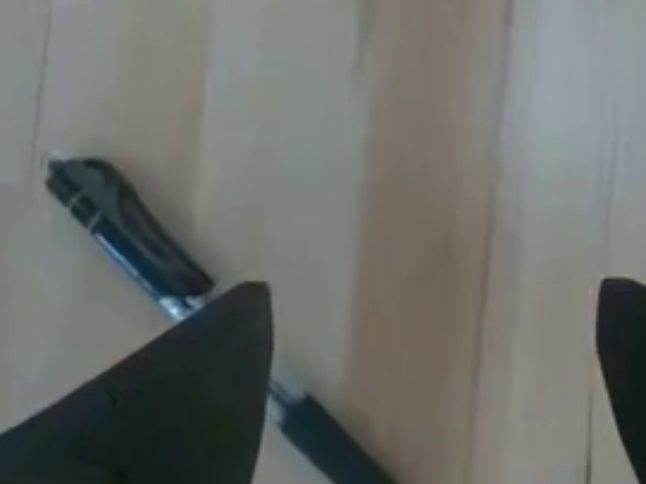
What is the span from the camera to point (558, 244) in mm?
200

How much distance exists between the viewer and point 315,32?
0.201 metres

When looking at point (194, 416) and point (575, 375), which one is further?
point (575, 375)

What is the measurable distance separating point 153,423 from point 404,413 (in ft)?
0.471

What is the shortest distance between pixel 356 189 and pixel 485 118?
39 millimetres

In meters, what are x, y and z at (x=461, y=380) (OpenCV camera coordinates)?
(0.036, 0.036, 0.204)

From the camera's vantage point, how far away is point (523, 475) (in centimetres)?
20.4

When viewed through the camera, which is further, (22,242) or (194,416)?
(22,242)

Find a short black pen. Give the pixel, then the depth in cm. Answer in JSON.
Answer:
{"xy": [344, 461], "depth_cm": 20.4}

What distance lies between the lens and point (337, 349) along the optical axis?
0.205m

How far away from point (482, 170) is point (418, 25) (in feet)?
0.137

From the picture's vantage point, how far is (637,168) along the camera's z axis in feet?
0.651

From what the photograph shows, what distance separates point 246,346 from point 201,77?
4.99 inches

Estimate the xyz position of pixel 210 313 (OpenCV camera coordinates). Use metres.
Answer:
(-0.013, 0.008, 0.095)

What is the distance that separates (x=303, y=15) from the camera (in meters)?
0.201

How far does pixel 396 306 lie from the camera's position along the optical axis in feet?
0.667

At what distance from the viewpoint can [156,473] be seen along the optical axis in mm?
67
